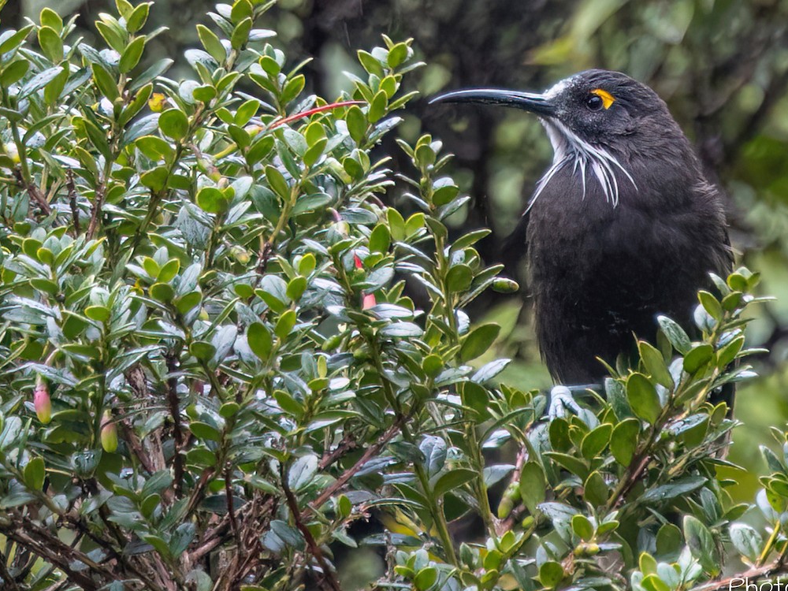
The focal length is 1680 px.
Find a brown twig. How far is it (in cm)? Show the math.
Location: (174, 422)
Edge pixels: (169, 352), (180, 498)
Size in the image = √((180 - 169)² + (498 - 352)²) = 146 px
True size ≈ 4.7 cm
Distance from the camera = focal length × true size / size in the image = 1680 × 4.7 / 146 = 54.1 cm
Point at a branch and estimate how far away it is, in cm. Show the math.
Location: (360, 462)
Edge pixels: (311, 507), (406, 417)
Size in the image = √((406 - 311)² + (507 - 417)²) = 131 px
True size ≈ 4.3 cm
Distance from the camera = focal length × true size / size in the image = 1680 × 4.3 / 131 = 55.1 cm
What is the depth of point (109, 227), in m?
0.585
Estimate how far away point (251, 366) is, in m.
0.533
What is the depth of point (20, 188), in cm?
59.0
